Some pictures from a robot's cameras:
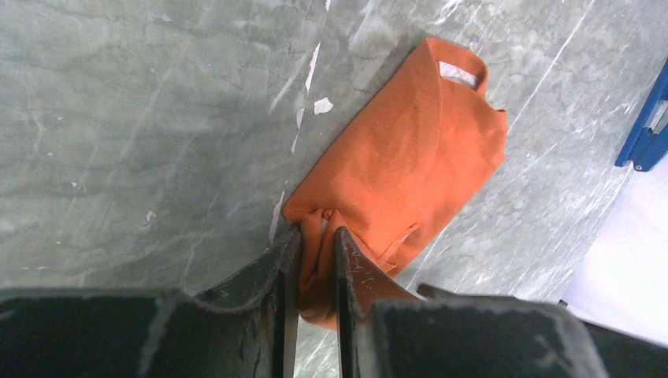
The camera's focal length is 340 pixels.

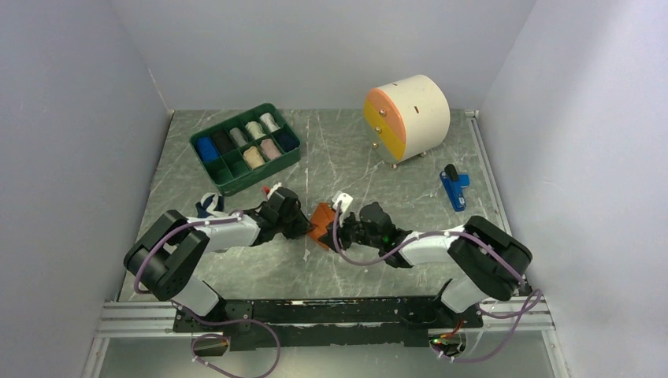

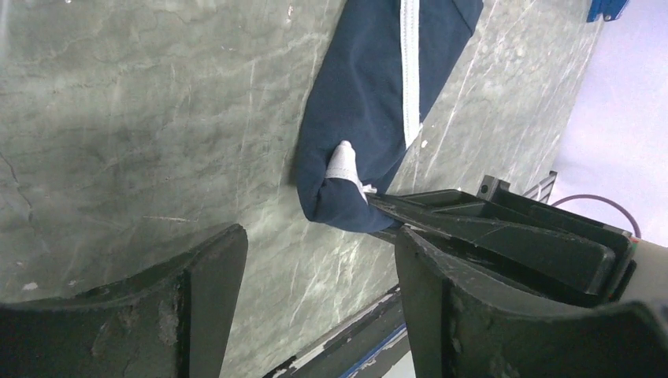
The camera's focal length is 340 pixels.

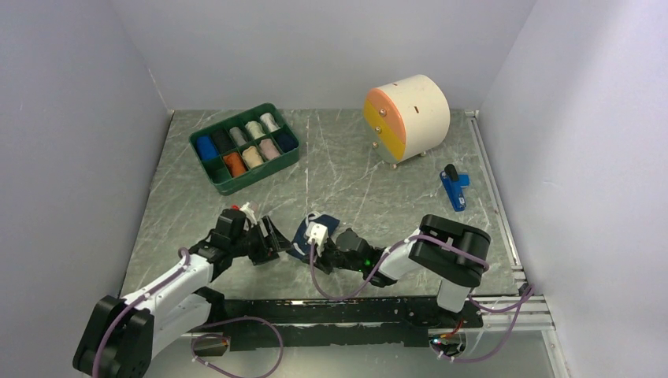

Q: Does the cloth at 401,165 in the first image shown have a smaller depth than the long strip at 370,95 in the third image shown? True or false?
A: true
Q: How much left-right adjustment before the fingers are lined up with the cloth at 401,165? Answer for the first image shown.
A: right by 3.7 cm
